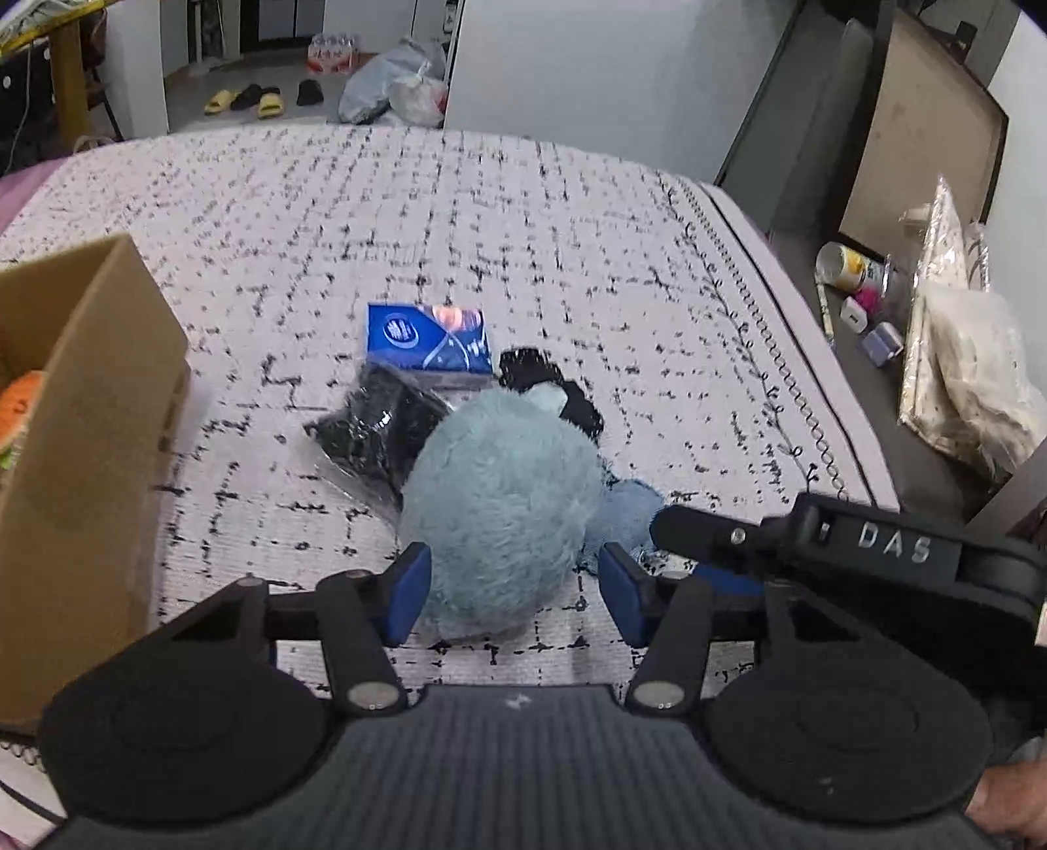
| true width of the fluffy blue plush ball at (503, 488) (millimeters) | 67 |
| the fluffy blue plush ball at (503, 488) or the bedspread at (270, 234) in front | fluffy blue plush ball |
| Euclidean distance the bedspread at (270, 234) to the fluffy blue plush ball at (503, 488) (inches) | 12.0 |
